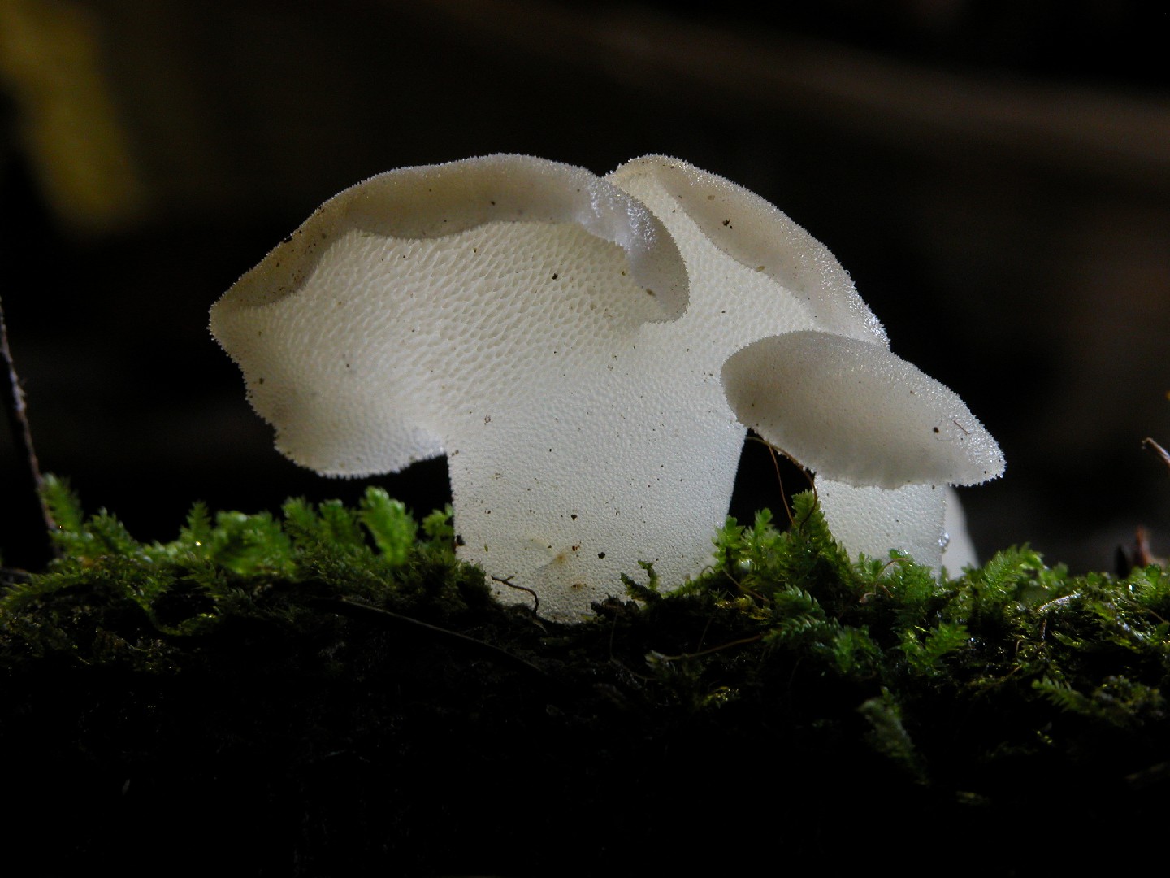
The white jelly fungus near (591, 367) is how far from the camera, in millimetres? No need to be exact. Roughly 83 millimeters
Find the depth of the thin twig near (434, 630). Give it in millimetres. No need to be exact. Roughly 74 millimeters
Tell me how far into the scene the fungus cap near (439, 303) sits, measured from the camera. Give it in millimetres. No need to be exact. Roughly 82 millimeters
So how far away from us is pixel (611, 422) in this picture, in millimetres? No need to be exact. Roughly 85 millimeters
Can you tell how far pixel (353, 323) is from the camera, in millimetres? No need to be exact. Roughly 85 millimeters
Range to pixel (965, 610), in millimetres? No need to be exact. Roughly 75 millimeters
